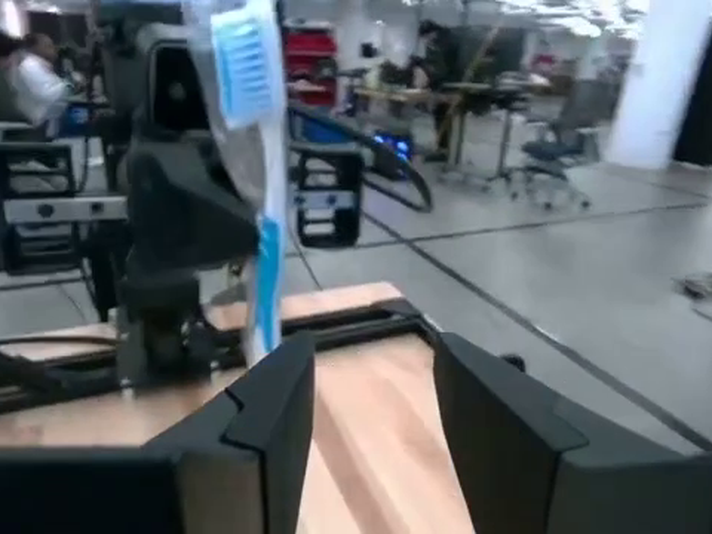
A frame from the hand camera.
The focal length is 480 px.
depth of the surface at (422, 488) Maybe 48 cm.
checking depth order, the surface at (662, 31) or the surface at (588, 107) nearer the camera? The surface at (588, 107), it seems.
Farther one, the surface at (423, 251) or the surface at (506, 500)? Probably the surface at (423, 251).
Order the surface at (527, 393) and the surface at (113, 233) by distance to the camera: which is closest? the surface at (527, 393)
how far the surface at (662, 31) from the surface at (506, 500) Approximately 655 cm.
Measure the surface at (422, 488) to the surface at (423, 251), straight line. The distance is about 296 cm.
